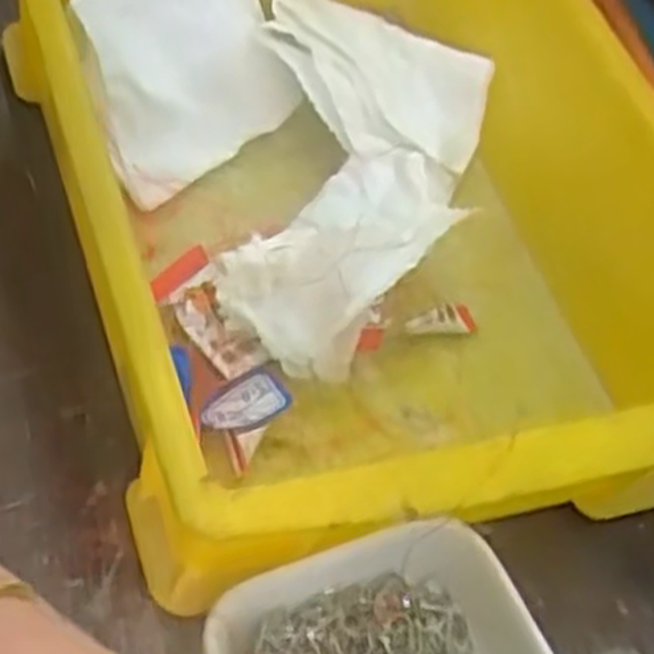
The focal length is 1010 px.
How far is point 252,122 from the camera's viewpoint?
0.366m

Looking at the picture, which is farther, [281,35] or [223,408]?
[281,35]

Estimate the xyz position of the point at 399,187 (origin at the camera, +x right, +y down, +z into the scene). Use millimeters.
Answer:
(22, -46, 344)

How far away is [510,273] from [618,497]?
9.1 cm

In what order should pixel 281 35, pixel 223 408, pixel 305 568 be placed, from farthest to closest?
pixel 281 35, pixel 223 408, pixel 305 568

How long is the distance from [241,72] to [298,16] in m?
0.030

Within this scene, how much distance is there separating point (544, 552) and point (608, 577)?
19mm

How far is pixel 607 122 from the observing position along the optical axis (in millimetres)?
340

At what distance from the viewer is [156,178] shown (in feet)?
1.127

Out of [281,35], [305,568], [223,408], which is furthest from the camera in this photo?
[281,35]

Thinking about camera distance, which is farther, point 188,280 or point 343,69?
point 343,69

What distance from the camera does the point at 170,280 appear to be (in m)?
0.319

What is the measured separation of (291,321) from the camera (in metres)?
0.318

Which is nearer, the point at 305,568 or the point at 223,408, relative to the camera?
the point at 305,568

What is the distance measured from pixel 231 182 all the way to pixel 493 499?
0.552 feet

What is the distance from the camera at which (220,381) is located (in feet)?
1.004

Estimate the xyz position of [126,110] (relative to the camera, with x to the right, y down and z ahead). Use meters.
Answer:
(-0.067, -0.071, 0.330)

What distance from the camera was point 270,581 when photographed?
0.254 m

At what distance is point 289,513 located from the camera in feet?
0.717

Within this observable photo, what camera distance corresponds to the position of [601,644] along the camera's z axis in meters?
0.302

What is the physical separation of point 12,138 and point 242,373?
4.80 inches

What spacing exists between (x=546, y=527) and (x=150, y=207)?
163mm

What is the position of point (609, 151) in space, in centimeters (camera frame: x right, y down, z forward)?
(8.7, -5.5, 34.3)
